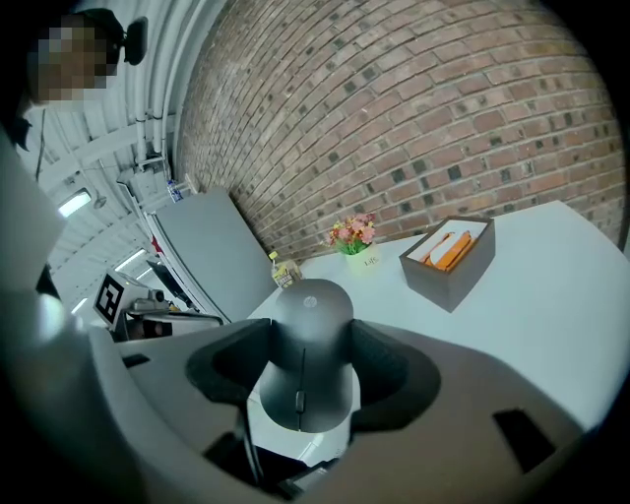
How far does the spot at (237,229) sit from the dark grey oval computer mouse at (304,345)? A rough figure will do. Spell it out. one thousand ninety-five millimetres
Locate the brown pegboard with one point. can't see any brown pegboard
